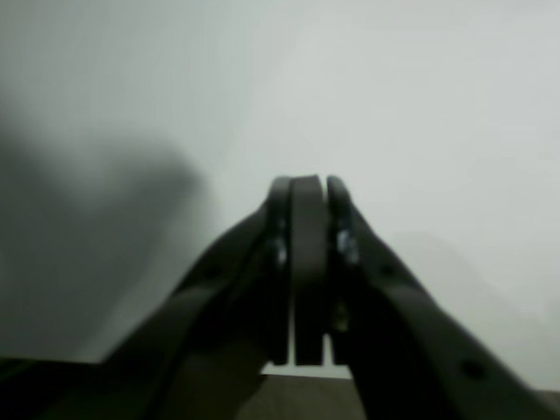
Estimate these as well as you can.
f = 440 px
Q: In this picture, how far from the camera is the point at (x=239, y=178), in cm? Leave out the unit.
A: 20.3
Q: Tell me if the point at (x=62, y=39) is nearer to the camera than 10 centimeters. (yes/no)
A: No.
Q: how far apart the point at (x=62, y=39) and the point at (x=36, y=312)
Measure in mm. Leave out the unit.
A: 153
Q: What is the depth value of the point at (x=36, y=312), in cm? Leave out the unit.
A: 26.0
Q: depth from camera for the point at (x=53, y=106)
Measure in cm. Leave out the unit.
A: 24.1
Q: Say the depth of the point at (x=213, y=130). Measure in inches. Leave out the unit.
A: 8.1
